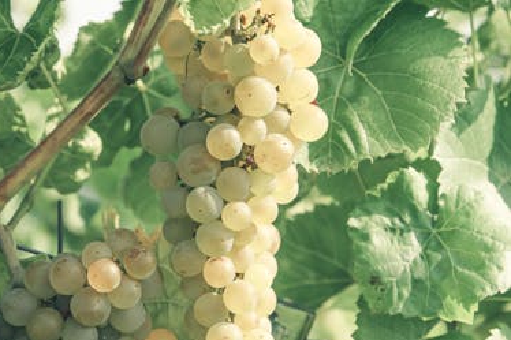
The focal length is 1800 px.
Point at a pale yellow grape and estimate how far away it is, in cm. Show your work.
Location: (254, 96)
Opposite edges: (235, 89), (275, 105)
Span in pixels = √((275 - 235)² + (105 - 89)²) = 43 px
Physical span ≈ 1.6 cm
Distance = focal length × physical span / span in pixels = 1800 × 1.6 / 43 = 67.0 cm
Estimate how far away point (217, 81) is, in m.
0.69
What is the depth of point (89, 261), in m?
0.68
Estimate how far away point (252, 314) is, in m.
0.68
